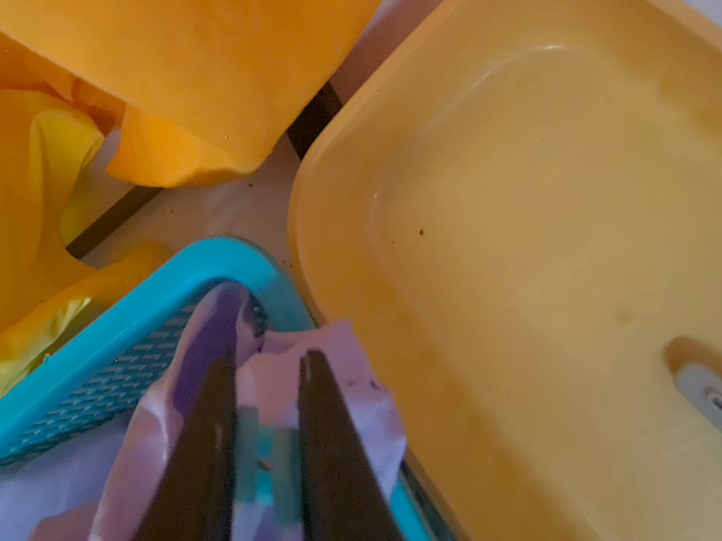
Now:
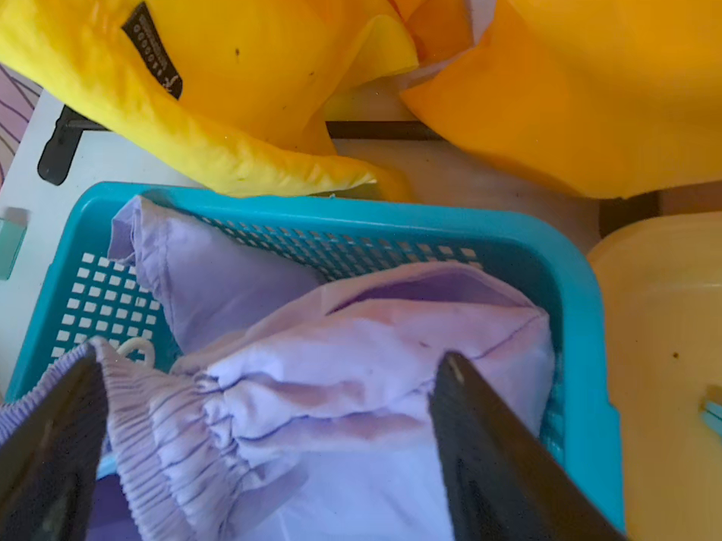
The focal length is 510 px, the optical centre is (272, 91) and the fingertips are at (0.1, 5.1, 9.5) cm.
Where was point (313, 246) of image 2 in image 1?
[87, 405]
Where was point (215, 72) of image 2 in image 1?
out of view
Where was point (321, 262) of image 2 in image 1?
[115, 407]
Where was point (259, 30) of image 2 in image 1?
out of view
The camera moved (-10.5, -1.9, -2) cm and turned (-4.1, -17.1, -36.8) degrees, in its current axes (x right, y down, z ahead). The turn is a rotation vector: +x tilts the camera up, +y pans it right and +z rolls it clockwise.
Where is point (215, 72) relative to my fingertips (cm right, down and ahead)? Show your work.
Match in image 1: out of view, so can't triangulate
Depth ≈ 22.2 cm
Right of the camera = (x − centre x) × depth ÷ focal length = (215 − 272) × 22.2 ÷ 510 = -2.5 cm
Down from the camera = (y − centre y) × depth ÷ focal length = (72 − 91) × 22.2 ÷ 510 = -0.8 cm
Offset = (right, down, depth) − fingertips = (-2.5, -0.8, 22.2) − (0.1, 5.1, 9.5) = (-2.6, -5.9, 12.7) cm
Between the fingers? no
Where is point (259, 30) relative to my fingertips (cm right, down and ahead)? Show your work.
Match in image 1: out of view, so can't triangulate
Depth ≈ 24.1 cm
Right of the camera ≈ -0.6 cm
Down from the camera ≈ -2.7 cm
Offset = (right, down, depth) − fingertips = (-0.6, -2.7, 24.1) − (0.1, 5.1, 9.5) = (-0.7, -7.8, 14.6) cm
Between the fingers? no
